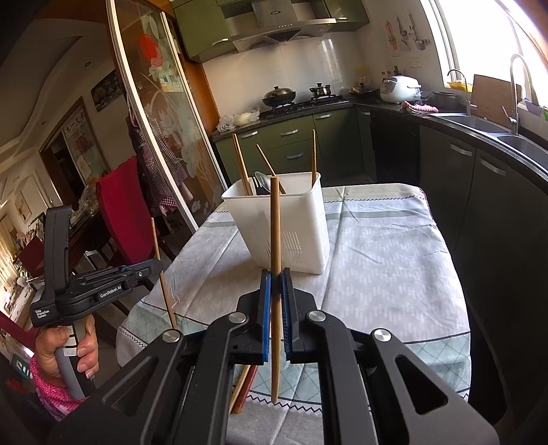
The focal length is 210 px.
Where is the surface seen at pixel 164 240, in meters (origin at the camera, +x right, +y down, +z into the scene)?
(-1.191, 0.161, 2.128)

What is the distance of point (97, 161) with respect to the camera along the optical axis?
2188 mm

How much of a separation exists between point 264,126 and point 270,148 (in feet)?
0.643

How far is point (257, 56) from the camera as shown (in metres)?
1.653

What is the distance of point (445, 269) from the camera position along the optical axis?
0.251m

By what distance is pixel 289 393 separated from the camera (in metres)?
0.196

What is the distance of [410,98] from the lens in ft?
3.412

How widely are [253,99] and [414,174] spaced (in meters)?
1.714

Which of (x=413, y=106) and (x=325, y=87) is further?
(x=325, y=87)

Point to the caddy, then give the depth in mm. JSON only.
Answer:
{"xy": [295, 226], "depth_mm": 286}

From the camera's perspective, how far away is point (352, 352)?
2.40 inches

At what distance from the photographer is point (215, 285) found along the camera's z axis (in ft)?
1.269

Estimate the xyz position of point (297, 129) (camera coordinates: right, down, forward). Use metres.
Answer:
(0.209, -0.810, 1.643)

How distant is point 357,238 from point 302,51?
222.2cm

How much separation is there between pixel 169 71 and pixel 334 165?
1612 mm

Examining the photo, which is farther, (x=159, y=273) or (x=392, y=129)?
(x=392, y=129)

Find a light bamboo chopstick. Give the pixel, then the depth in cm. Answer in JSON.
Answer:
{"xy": [275, 240], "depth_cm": 13.6}

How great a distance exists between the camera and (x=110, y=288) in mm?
143

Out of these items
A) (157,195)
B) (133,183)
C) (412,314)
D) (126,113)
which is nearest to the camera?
(412,314)
